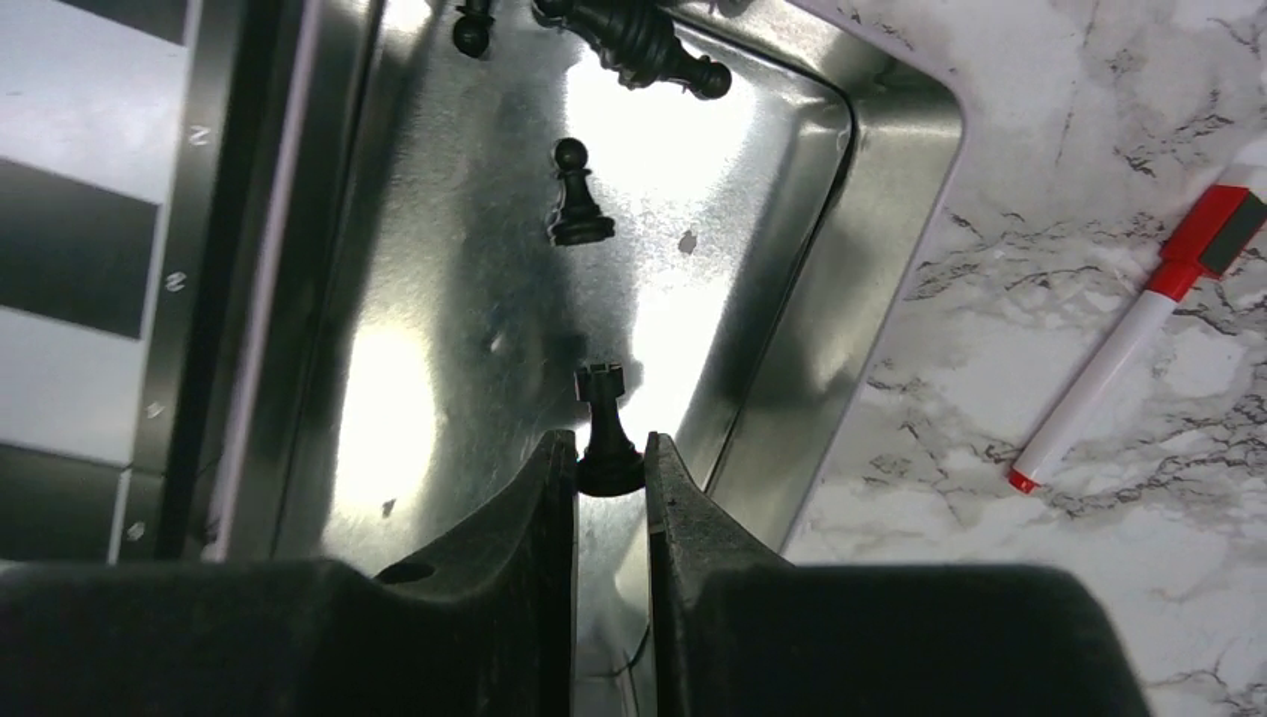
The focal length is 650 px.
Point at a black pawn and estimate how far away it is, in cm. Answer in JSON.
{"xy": [578, 223], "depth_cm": 15.1}
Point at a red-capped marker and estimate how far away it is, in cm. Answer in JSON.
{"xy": [1221, 224], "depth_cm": 18.0}
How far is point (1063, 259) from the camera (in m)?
0.188
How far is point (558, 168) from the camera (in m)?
0.153
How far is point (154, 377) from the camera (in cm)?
14.4
